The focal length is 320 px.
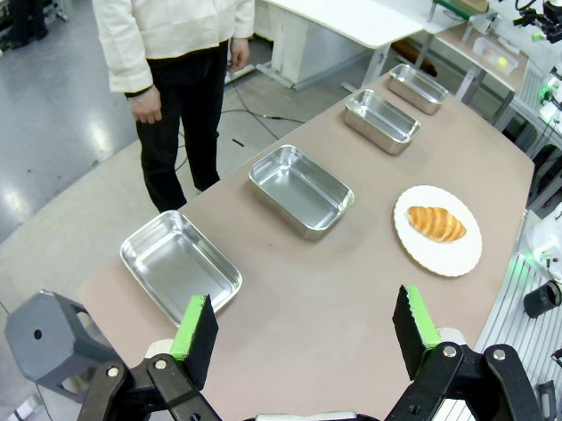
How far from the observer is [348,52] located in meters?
2.458

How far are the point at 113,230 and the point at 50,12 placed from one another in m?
3.743

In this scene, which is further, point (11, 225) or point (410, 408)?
point (11, 225)

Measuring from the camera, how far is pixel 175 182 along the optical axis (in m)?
1.346

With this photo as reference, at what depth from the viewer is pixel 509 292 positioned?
2.412ft

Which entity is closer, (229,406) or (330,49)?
(229,406)

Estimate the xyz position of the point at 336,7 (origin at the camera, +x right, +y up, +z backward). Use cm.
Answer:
(25.7, 94.6, -128.6)

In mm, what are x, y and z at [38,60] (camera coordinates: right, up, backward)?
(-2349, 1470, -2252)

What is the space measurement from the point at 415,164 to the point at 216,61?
680 millimetres

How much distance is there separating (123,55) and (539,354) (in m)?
1.330

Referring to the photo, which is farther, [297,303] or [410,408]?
[297,303]

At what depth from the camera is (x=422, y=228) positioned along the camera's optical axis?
0.619 m

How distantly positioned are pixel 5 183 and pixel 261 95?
1.873 m

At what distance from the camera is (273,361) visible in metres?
0.462

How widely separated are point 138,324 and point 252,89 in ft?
6.764

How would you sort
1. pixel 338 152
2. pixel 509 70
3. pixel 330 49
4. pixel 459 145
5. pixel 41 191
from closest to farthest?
pixel 338 152 → pixel 459 145 → pixel 509 70 → pixel 41 191 → pixel 330 49

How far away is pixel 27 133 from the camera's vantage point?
1760mm

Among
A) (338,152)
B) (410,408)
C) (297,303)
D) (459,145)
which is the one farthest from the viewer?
(459,145)

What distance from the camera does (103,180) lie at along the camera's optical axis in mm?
1648

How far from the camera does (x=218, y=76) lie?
102.6 centimetres

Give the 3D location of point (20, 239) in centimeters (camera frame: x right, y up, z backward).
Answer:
(-143.8, -15.8, -136.9)

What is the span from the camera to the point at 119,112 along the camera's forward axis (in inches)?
76.67

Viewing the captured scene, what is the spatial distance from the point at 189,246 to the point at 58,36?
3.574m
